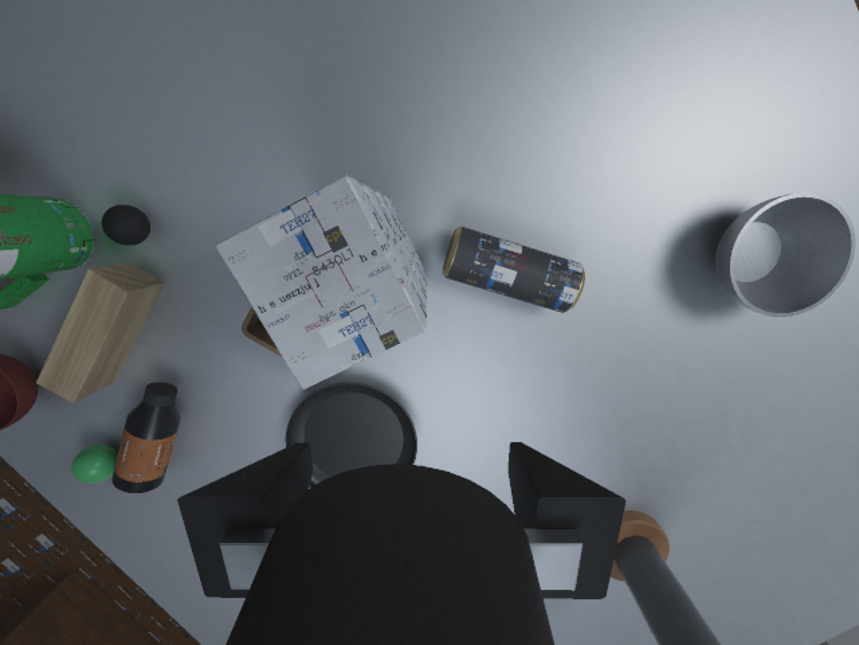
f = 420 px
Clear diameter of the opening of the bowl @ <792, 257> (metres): 0.108
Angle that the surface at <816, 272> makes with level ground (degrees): 71
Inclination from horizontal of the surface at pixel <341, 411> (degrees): 0
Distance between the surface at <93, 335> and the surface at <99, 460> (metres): 0.160
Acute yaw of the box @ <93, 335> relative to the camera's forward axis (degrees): 34
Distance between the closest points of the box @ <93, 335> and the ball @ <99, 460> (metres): 0.073
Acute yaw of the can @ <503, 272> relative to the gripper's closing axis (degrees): 17
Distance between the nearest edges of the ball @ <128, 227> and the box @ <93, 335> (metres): 0.022
